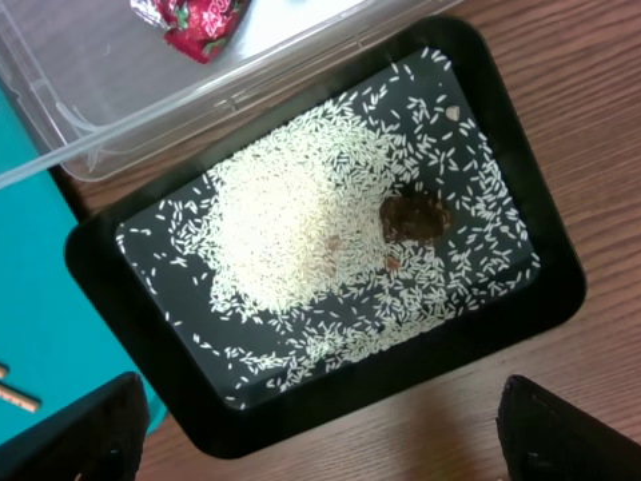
the spot at column 66, row 418 z-depth = 2.8 in
the spot at column 55, row 94 camera depth = 10.8 in
depth at the spot at column 326, row 136 = 10.6 in
viewer distance to the spot at column 629, row 112 = 10.0 in
point-to-point distance the spot at column 461, row 31–the spot at column 273, row 372 = 9.9 in
